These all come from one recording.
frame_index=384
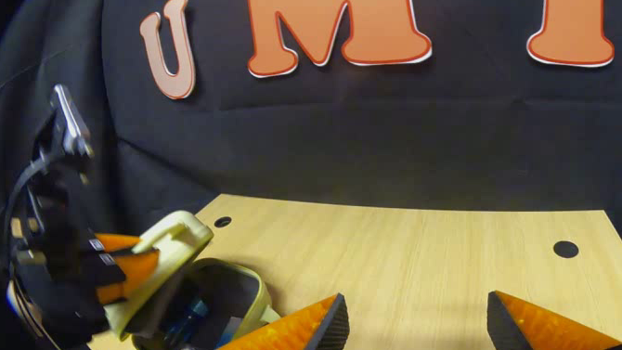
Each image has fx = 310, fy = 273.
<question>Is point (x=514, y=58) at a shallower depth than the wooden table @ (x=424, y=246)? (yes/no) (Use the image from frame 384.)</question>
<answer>Yes</answer>
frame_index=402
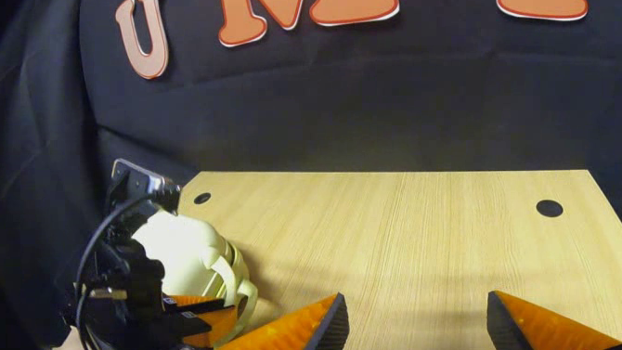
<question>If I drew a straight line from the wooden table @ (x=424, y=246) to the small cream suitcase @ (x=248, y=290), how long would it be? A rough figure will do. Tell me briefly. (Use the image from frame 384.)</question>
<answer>Looks like 35 centimeters.</answer>
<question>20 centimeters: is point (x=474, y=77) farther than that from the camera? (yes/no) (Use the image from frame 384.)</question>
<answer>Yes</answer>
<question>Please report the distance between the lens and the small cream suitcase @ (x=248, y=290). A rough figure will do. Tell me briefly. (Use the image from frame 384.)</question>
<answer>Somewhere near 51 centimeters.</answer>
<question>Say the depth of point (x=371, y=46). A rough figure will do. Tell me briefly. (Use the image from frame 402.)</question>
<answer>Around 47 centimeters.</answer>
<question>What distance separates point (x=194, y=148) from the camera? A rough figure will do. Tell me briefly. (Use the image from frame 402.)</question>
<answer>Roughly 84 centimeters.</answer>
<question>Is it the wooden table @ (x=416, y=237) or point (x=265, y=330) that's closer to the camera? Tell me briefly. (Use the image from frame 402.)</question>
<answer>Point (x=265, y=330) is in front.</answer>
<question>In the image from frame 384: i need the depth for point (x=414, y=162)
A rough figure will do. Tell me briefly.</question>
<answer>About 57 centimeters from the camera.</answer>
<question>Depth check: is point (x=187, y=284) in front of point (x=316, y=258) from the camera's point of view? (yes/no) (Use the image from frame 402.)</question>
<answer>Yes</answer>
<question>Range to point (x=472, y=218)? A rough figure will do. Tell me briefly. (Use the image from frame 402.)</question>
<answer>Maybe 47 centimeters.</answer>
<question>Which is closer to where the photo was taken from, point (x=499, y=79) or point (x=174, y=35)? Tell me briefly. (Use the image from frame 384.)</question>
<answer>That's point (x=499, y=79).</answer>
